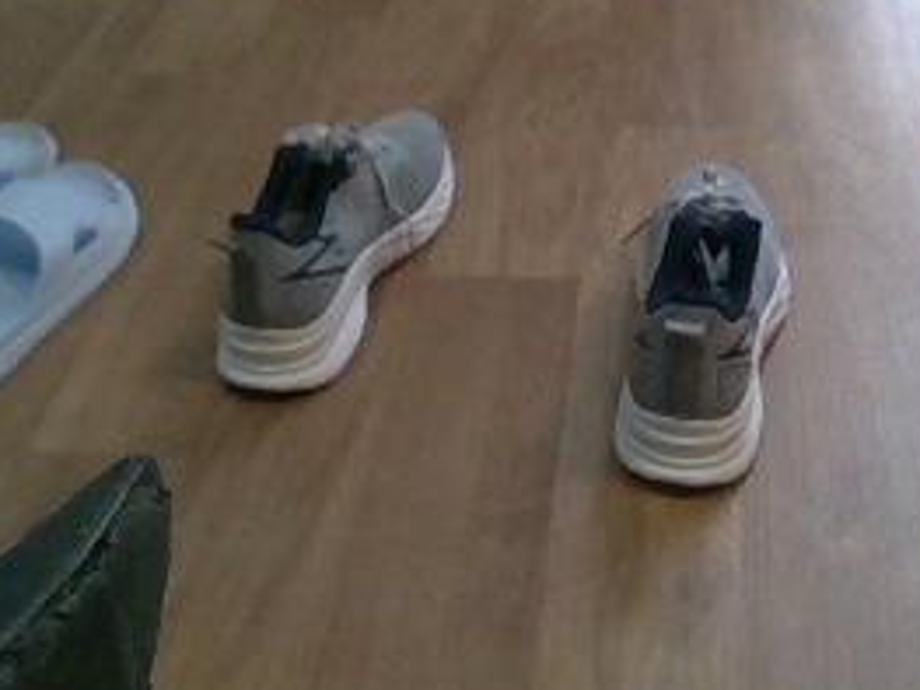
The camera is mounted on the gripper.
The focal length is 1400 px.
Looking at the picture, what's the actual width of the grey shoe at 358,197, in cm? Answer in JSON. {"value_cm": 8.7}
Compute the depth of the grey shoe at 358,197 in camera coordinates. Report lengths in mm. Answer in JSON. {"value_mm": 885}
